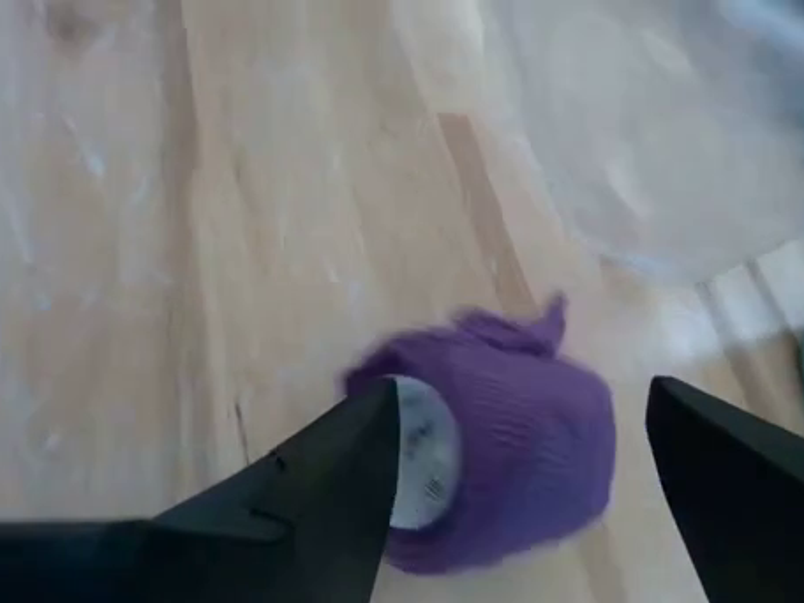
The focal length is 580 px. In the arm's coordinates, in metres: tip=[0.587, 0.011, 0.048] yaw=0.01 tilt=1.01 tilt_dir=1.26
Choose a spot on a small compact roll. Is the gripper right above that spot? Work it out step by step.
Small compact roll: pixel (501, 454)
Going straight down, the gripper lands at: (518, 420)
Offset right in the image: about -0.003 m
Offset up in the image: about -0.007 m
Image right, in the arm's axes = (cos(yaw), sin(yaw)) = (cos(0.01), sin(0.01)) = (1.000, 0.010)
Image up, in the arm's axes = (-sin(yaw), cos(yaw)) = (-0.010, 1.000)
Move = offset right * image right + offset up * image up = -0.003 * (1.000, 0.010) + (-0.007) * (-0.010, 1.000) = (-0.003, -0.007) m
New position = tip + move = (0.587, 0.011) + (-0.003, -0.007) = (0.584, 0.004) m
Length of the move = sqrt((-0.003)^2 + (-0.007)^2) = 0.008 m
Lined up (within 0.02 m)? 0.008 < 0.02, so yes
